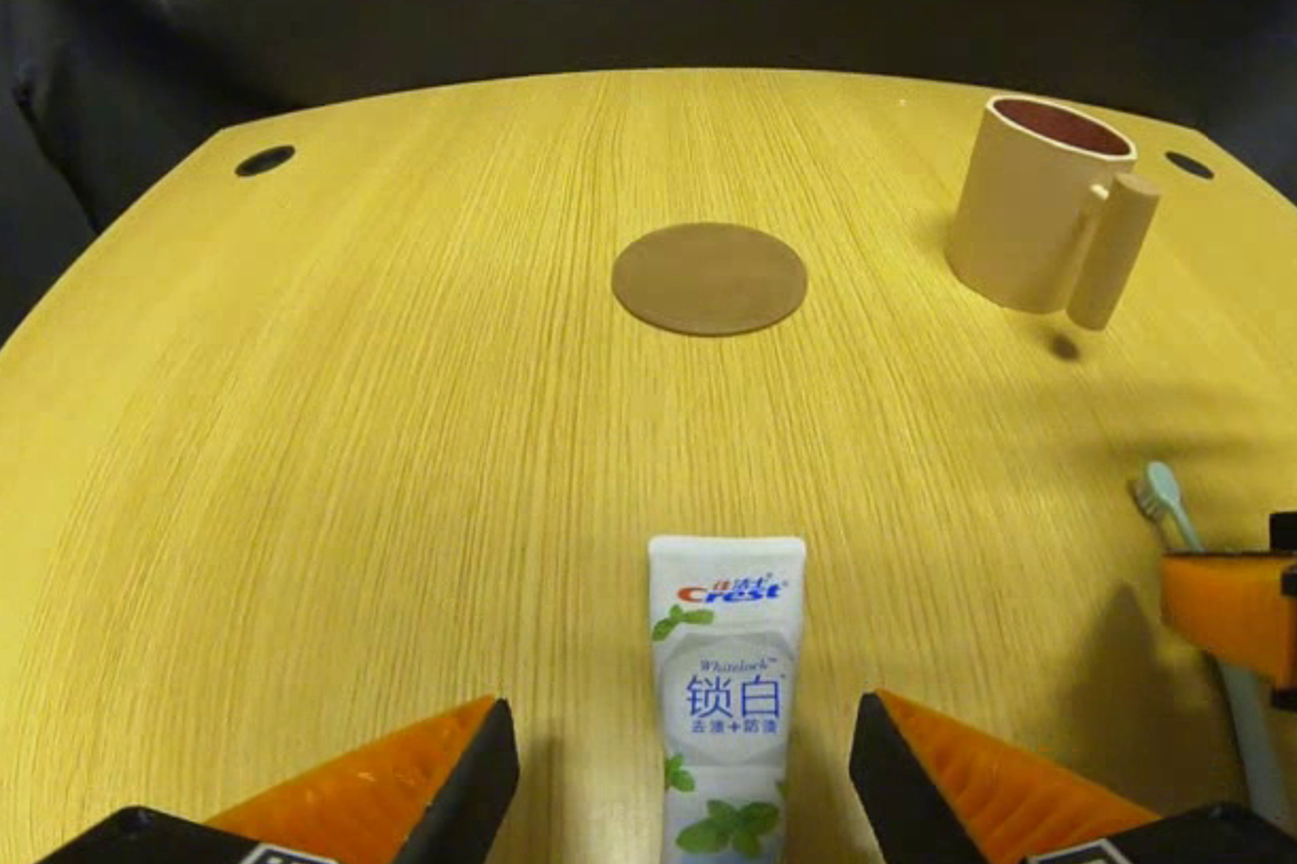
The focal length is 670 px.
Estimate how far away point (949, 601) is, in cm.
18.5
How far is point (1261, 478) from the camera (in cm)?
21.1
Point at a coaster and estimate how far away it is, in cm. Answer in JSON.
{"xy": [712, 277], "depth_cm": 28.1}
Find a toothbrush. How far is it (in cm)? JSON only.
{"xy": [1155, 489], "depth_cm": 19.5}
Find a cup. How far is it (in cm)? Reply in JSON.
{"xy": [1051, 219], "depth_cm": 23.4}
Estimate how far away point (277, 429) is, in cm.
22.3
